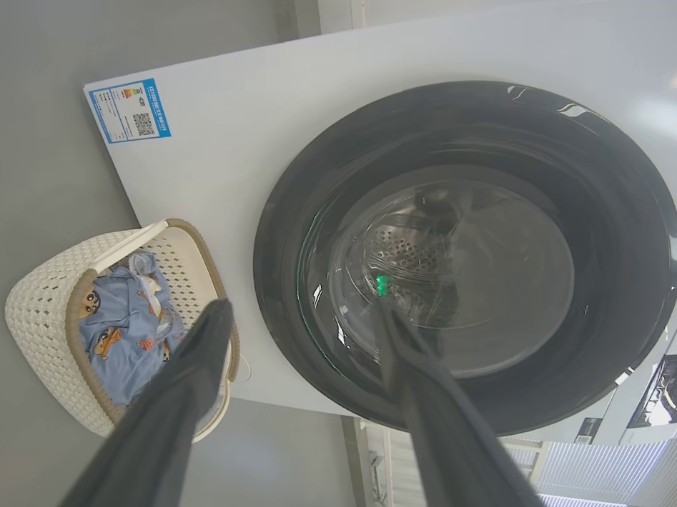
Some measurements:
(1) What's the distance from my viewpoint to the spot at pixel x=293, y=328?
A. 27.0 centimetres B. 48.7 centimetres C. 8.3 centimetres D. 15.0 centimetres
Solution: B. 48.7 centimetres
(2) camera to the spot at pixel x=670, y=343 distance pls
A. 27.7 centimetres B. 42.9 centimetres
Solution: B. 42.9 centimetres
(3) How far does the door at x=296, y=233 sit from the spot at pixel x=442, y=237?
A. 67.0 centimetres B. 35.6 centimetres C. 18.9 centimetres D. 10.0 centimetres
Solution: C. 18.9 centimetres
